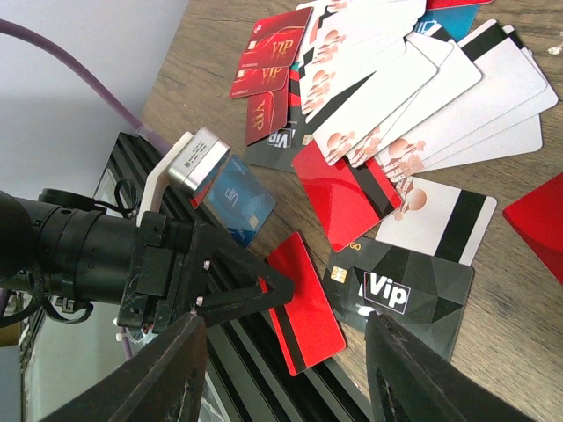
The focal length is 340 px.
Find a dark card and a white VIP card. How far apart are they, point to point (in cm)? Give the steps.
Dark card: pixel (419, 289), depth ≈ 18.2 cm
White VIP card: pixel (441, 221), depth ≈ 18.1 cm
Offset in the image plane ≈ 3.8 cm
Depth offset = 18.2 − 18.1 = 0.1 cm
Total distance = √(offset in the image plane² + depth offset²) = √(3.8² + 0.1²) = 3.8 cm
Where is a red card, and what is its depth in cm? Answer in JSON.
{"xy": [308, 330], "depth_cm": 22.8}
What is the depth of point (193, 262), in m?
0.197
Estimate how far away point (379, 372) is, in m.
0.062
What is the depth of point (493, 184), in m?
0.168
